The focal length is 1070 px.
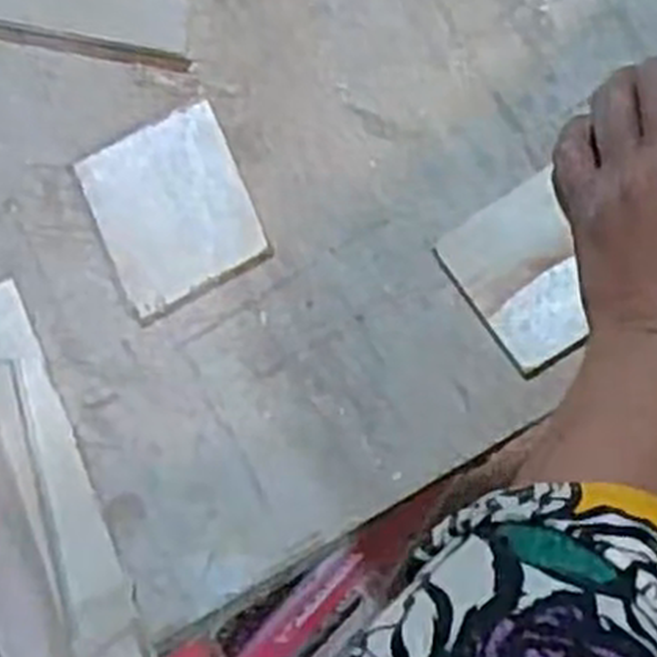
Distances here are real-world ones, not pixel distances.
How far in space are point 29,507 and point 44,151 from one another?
0.568 ft

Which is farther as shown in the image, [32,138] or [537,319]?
[32,138]

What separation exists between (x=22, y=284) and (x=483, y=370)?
0.760 ft

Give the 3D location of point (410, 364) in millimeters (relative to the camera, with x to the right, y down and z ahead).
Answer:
(38, 17, 497)

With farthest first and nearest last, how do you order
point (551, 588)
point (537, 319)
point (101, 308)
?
point (101, 308), point (537, 319), point (551, 588)

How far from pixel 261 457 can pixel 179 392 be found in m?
0.050

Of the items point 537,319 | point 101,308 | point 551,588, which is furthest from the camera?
point 101,308

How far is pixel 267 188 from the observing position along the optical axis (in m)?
0.513

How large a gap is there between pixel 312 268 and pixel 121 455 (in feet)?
0.421

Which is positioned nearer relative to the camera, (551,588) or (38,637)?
(551,588)

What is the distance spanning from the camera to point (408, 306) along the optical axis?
1.635 feet

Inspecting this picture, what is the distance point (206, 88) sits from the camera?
0.524m

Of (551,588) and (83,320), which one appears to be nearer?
(551,588)

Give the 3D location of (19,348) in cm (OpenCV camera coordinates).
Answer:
(-15.0, 1.0, 53.6)

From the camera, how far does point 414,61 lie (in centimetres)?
50.2

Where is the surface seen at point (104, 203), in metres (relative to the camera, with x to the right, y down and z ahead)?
(-0.108, -0.061, 0.529)

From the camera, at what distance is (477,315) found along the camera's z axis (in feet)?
1.605

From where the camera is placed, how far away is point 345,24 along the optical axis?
0.508m

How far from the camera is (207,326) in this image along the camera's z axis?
1.699ft

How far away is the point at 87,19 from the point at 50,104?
0.046m

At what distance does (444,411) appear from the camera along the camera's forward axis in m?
0.492

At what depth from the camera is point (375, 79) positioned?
506 millimetres

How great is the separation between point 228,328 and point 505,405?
5.38 inches
